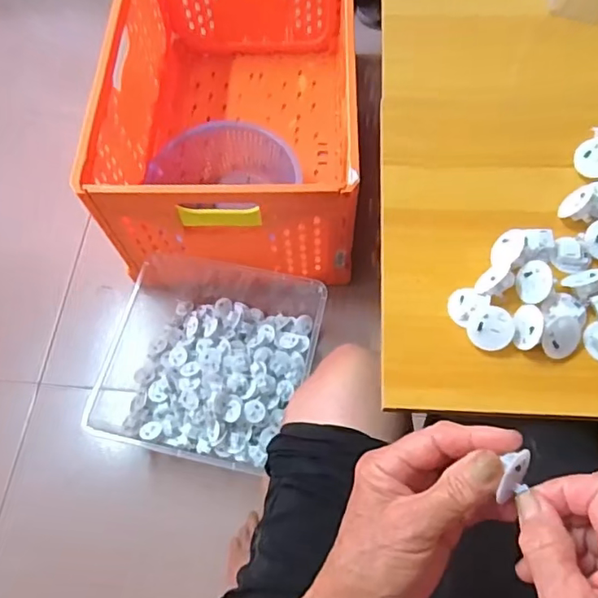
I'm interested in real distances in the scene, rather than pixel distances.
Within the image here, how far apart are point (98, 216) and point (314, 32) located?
69.1 cm

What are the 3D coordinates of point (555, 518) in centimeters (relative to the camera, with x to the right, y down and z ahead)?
(13.0, 11.1, 27.4)

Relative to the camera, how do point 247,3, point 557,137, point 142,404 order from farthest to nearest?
point 247,3, point 142,404, point 557,137

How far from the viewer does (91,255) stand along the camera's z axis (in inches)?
40.75

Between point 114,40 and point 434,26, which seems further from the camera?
point 114,40

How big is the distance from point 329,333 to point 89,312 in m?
0.478

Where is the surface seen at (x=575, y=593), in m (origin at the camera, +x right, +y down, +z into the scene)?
(0.126, 0.135, 0.248)

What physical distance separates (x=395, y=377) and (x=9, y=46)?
1.417 m

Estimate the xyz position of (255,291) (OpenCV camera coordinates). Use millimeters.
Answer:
(-78, -14, 958)

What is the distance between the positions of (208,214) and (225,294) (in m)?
0.241

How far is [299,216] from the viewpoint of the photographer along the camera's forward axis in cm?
78.3

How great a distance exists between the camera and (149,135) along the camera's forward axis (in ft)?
3.507

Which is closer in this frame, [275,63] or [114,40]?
[114,40]

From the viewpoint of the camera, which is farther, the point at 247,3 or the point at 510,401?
the point at 247,3

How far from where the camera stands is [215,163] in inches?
43.39

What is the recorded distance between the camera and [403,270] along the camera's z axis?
1.446 feet

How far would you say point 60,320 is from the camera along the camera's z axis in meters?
1.043

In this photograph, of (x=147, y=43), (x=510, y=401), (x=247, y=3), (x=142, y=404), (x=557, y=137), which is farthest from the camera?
(x=247, y=3)

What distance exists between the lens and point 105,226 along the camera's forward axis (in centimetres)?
82.1

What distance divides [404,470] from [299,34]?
1.103m

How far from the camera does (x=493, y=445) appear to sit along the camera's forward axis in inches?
11.93

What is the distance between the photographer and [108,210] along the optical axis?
775mm

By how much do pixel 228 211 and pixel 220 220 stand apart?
0.017 meters
